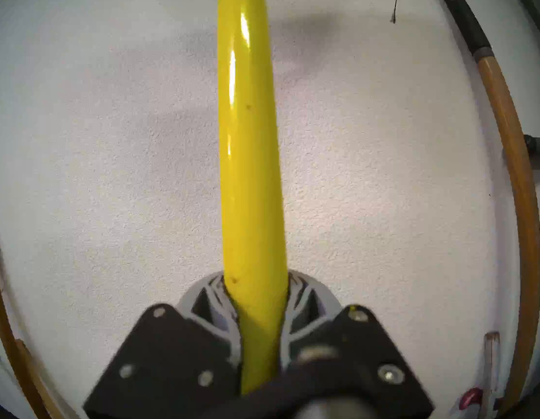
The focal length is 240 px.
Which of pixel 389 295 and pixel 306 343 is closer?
pixel 306 343

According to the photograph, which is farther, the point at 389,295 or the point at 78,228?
the point at 78,228

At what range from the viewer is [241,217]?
88 mm

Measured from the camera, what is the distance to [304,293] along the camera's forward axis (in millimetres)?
95

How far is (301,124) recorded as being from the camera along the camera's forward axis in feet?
1.07

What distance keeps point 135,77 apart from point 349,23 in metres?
0.35

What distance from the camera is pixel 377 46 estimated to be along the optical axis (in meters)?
0.32

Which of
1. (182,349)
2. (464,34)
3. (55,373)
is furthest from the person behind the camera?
(55,373)

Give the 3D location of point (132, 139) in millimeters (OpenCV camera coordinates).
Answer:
(-210, -106, 338)

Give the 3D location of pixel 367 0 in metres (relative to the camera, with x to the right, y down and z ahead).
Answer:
(0.163, -0.339, 0.326)

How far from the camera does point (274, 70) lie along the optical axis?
33.0 centimetres

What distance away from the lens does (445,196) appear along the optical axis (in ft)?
1.03

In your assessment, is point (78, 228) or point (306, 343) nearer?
point (306, 343)

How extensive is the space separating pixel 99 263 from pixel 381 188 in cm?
43.2

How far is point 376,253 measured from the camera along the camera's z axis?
31.8cm

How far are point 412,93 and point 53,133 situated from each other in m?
0.59

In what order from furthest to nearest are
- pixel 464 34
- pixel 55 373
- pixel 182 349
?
pixel 55 373 → pixel 464 34 → pixel 182 349

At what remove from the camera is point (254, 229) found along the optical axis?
88 millimetres

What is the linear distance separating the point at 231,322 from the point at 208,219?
264 mm

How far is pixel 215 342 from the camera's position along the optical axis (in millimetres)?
68

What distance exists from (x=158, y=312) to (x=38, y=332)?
1.695ft

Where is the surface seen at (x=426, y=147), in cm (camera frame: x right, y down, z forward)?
(22.2, -8.6, 31.8)

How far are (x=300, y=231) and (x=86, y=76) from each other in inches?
17.70
